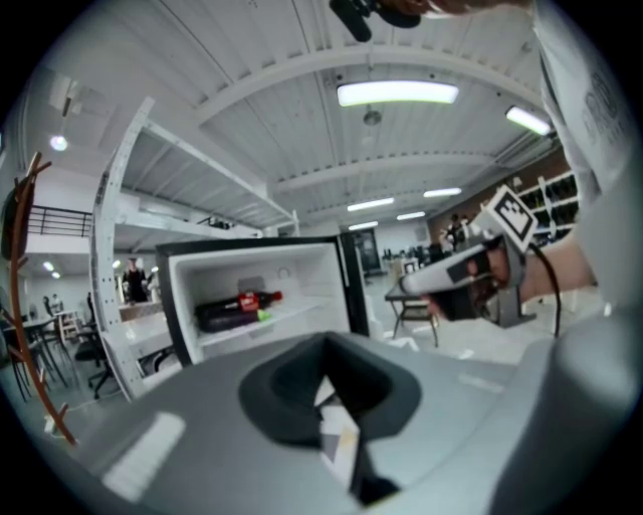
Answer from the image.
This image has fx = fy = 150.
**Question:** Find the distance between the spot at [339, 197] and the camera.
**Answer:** 155.8 inches

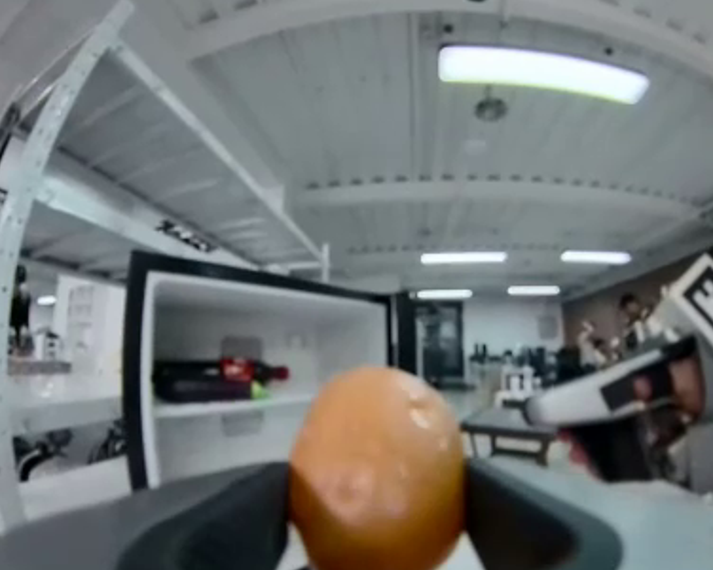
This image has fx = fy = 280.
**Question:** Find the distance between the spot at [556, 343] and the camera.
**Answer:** 210.4 inches

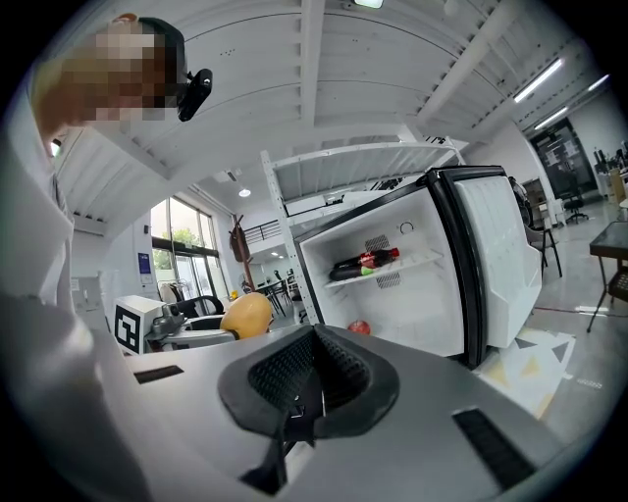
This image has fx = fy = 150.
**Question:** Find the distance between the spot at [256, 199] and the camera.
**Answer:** 239.6 inches

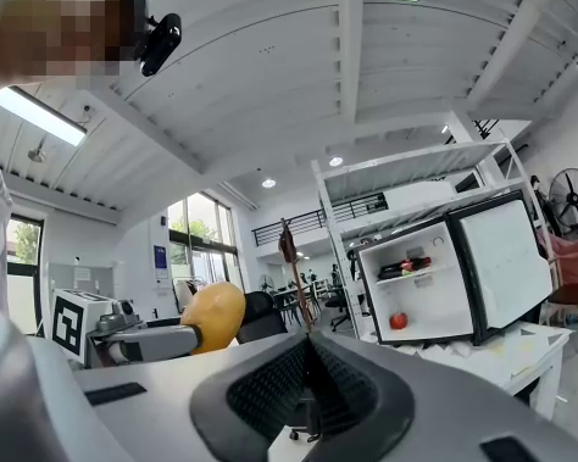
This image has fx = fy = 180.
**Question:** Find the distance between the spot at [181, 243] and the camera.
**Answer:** 164.9 inches

